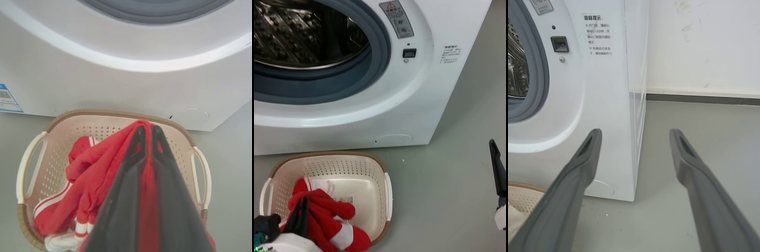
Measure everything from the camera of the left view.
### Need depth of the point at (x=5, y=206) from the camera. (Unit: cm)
40.9 cm

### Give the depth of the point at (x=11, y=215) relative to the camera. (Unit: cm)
40.3 cm

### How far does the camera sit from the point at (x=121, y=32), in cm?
28.1 cm

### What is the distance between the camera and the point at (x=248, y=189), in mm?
474 mm

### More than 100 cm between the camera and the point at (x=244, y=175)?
no

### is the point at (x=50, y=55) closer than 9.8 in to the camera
no

